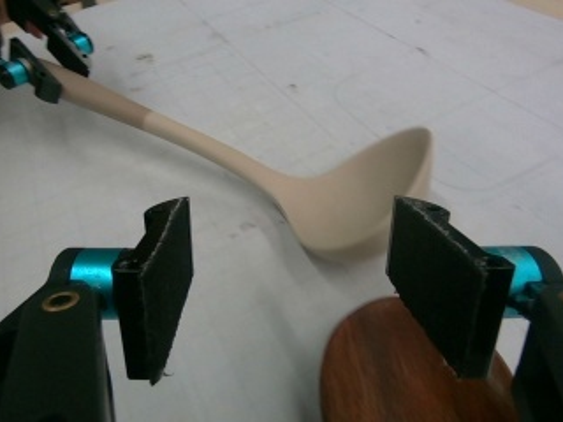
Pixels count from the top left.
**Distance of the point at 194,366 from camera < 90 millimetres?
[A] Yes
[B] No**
[B]

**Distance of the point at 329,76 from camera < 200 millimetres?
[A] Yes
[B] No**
[B]

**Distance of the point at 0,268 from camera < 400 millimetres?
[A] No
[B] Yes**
[B]

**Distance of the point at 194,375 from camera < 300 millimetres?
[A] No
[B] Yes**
[B]

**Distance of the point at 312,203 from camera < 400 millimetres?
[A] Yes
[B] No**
[A]

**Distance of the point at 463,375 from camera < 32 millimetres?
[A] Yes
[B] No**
[B]

